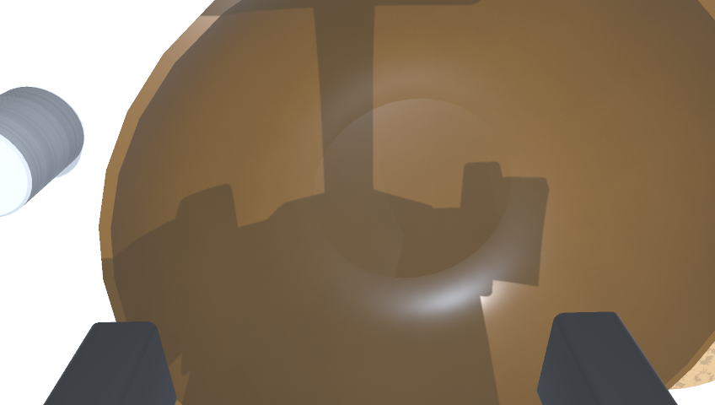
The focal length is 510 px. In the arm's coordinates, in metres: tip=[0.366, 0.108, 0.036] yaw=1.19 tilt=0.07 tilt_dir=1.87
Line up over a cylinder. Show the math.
Cylinder: pixel (34, 143)
Going straight down, the gripper lands at: (338, 168)
Offset right in the picture ≈ -0.092 m
Offset up in the picture ≈ 0.023 m
Picture right, in the arm's axes = (cos(yaw), sin(yaw)) = (cos(1.19), sin(1.19)) = (0.372, 0.928)
Picture up, in the arm's axes = (-sin(yaw), cos(yaw)) = (-0.928, 0.372)
Move = offset right · picture right + offset up · picture up = -0.092 · (0.372, 0.928) + 0.023 · (-0.928, 0.372) = (-0.056, -0.077) m
Target = tip + move = (0.366, 0.108) + (-0.056, -0.077) = (0.310, 0.031) m
Distance to move = √((-0.056)² + (-0.077)²) = 0.095 m
Lined up before moving (within 0.02 m)? 0.095 ≥ 0.02, so no
